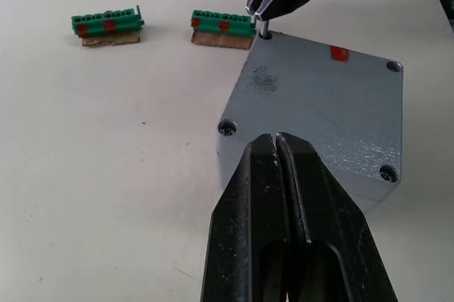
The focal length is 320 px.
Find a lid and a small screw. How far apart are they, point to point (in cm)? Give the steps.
Lid: at (324, 99), depth: about 14.2 cm
Small screw: at (261, 29), depth: about 15.8 cm
Gap in the image plane: about 4.5 cm
Depth gap = 15.8 - 14.2 = 1.6 cm
Distance = sqrt(gap in the image plane^2 + depth gap^2) = sqrt(4.5^2 + 1.6^2) = 4.8 cm
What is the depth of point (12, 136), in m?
0.181
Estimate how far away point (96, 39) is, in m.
0.227
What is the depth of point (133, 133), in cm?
18.8
